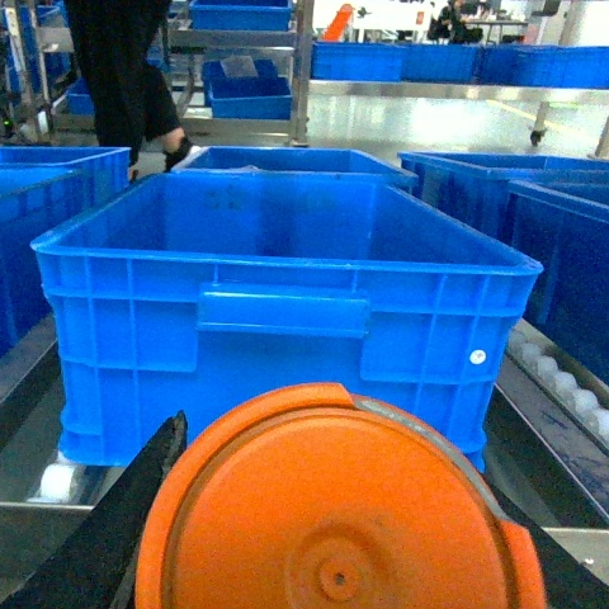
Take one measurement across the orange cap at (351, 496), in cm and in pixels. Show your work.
Actual size ≈ 4.3 cm
Opposite edges: (156, 496), (492, 496)
Size in pixels = 492 - 156 = 336 px
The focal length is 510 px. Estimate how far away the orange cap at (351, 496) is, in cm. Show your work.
Depth = focal length × actual size / size in pixels = 510 × 4.3 / 336 = 6.5 cm
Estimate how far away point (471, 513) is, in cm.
6.2
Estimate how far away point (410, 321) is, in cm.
32.2
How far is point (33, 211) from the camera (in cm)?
57.4
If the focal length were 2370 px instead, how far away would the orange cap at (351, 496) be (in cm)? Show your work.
Depth = focal length × actual size / size in pixels = 2370 × 4.3 / 336 = 30.3 cm
